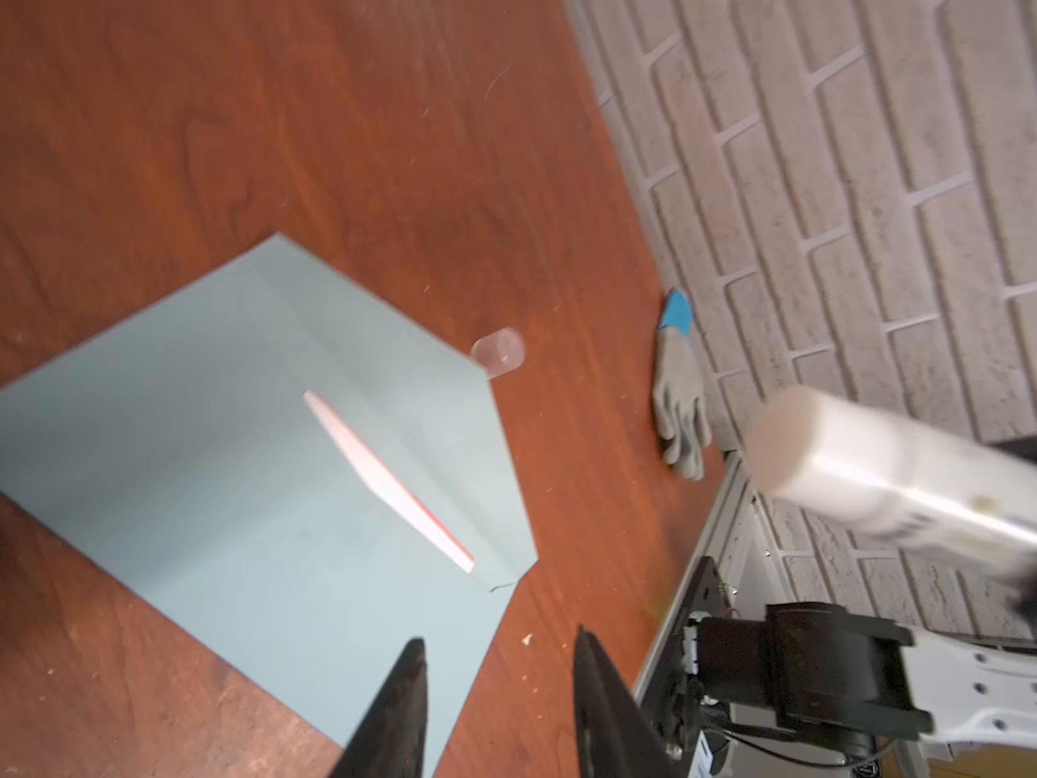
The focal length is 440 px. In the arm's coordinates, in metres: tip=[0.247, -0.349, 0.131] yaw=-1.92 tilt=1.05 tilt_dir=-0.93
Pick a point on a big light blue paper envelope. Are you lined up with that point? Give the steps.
Big light blue paper envelope: at (196, 472)
Where the gripper would land if lowered straight down: (286, 621)
Gap right in the image ≈ -0.042 m
Gap up in the image ≈ 0.051 m
Image right, in the arm's axes = (cos(yaw), sin(yaw)) = (cos(-1.92), sin(-1.92)) = (-0.342, -0.940)
Image up, in the arm's axes = (-sin(yaw), cos(yaw)) = (0.940, -0.342)
Move = gap right × image right + gap up × image up = -0.042 × (-0.342, -0.940) + 0.051 × (0.940, -0.342) = (0.062, 0.022) m
New position = tip + move = (0.247, -0.349) + (0.062, 0.022) = (0.309, -0.327) m
Length of the move = √(0.062² + 0.022²) = 0.066 m
Lined up (within 0.02 m)? 0.066 ≥ 0.02, so no
